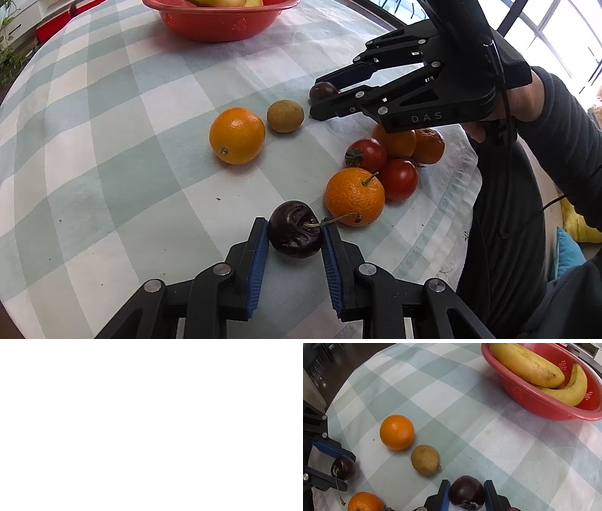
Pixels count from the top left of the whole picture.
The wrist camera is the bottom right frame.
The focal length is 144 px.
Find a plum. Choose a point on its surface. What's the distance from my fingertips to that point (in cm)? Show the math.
Where the fingertips would meet: at (467, 487), depth: about 12.9 cm
Plum: at (467, 493), depth: about 10.4 cm
Ahead = object depth - fingertip depth = 10.4 - 12.9 = -2.5 cm
Right of the fingertips: about 0.0 cm
Down from the fingertips: about -0.3 cm
Straight-line distance = sqrt(ahead^2 + right^2 + down^2) = sqrt((-2.5)^2 + 0.0^2 + (-0.3)^2) = 2.5 cm
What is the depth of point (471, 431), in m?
0.15
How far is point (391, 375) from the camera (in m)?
0.21
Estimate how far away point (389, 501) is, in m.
0.12
